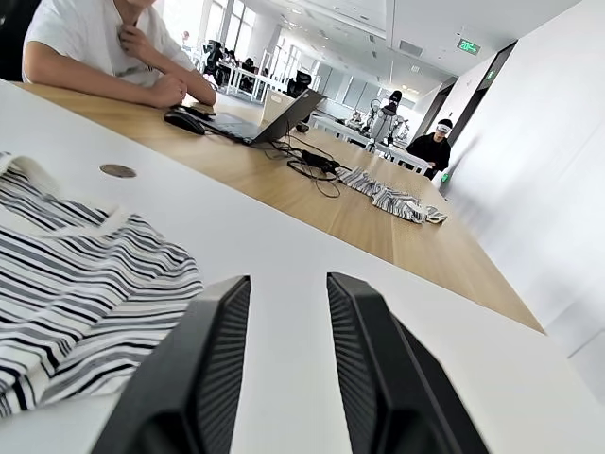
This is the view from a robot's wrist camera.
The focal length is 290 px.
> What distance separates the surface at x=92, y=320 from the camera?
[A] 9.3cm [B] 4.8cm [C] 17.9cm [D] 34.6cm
[C]
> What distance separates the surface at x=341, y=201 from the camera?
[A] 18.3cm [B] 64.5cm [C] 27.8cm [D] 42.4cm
[B]
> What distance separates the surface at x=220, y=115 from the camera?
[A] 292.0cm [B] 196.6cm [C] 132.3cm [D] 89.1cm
[D]
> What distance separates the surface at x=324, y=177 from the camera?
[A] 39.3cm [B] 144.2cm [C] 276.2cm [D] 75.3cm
[D]
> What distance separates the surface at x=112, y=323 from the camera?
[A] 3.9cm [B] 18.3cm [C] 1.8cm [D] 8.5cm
[B]
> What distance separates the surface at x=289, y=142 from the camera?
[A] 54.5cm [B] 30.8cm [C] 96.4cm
[C]
